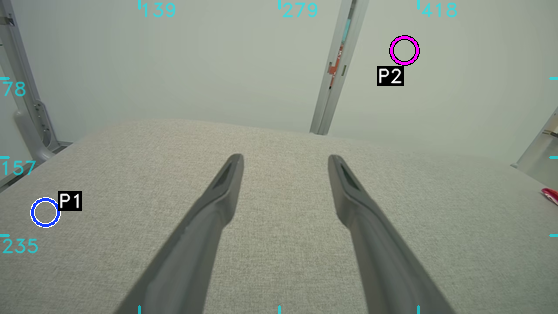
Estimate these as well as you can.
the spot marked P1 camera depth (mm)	218
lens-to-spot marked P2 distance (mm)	701
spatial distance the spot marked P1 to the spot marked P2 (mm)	920
